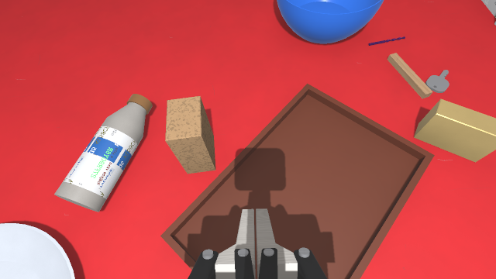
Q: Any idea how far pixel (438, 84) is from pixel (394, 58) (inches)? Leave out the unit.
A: 2.7
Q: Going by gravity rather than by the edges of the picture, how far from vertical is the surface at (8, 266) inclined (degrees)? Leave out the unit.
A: 90
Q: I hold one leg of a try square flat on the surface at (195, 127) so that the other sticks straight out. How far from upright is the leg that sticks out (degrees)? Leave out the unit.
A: 0
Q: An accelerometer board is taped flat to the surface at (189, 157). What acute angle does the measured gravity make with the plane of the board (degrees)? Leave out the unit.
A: 0
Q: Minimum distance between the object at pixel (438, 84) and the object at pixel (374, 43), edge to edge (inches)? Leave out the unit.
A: 3.1
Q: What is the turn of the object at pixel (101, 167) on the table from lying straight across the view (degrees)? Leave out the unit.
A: 72
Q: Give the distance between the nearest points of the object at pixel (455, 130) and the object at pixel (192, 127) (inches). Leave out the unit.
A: 10.1
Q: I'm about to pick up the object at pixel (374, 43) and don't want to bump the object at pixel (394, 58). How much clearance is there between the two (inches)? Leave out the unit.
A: 1.3
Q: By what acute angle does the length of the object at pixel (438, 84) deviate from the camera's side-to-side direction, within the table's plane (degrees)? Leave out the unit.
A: 47
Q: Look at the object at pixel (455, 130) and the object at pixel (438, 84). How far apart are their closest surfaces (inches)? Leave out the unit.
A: 2.5
